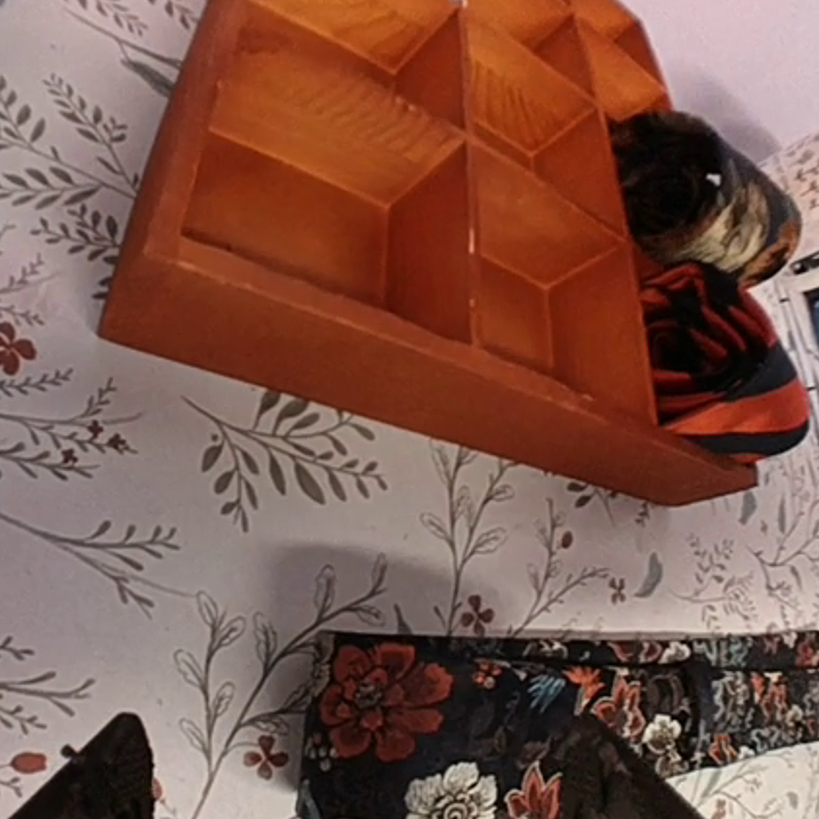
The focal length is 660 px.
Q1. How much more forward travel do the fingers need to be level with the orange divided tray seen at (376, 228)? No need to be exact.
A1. 18cm

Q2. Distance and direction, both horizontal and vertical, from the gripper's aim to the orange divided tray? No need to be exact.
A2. right by 1cm, up by 5cm

